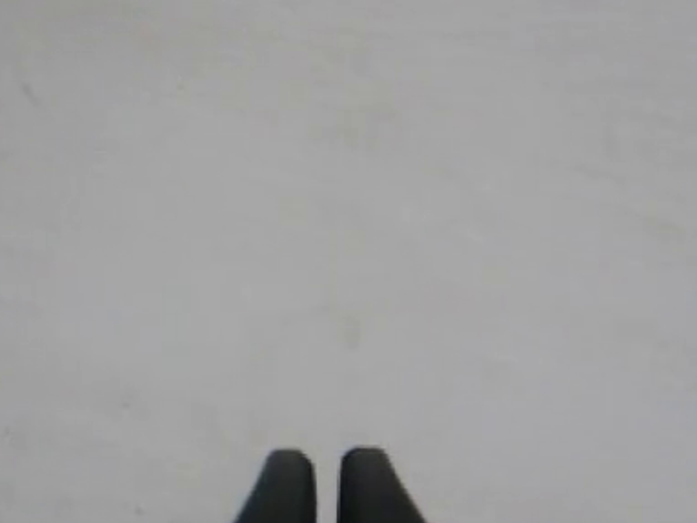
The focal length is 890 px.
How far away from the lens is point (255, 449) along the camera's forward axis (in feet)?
0.884

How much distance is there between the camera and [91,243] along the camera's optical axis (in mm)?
260

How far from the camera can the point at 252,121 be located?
0.831ft

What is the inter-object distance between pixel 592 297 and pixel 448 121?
66mm

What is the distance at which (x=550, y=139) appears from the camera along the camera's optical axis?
0.831ft

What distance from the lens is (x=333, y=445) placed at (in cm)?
26.9

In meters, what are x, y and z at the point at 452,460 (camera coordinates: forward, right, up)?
(0.269, 0.031, -0.060)

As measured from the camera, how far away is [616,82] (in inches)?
9.87

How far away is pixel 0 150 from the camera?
0.255m

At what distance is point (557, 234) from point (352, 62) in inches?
2.99

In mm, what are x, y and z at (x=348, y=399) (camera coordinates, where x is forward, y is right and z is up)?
(267, 0, -41)

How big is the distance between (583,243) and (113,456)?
15.3 centimetres

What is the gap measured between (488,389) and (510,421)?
0.040 feet

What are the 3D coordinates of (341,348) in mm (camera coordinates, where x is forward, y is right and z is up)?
(264, -2, -26)

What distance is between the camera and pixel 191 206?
0.845 feet

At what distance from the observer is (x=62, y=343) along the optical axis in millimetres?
265

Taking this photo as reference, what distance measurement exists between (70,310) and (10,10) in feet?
0.281

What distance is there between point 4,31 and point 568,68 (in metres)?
0.156
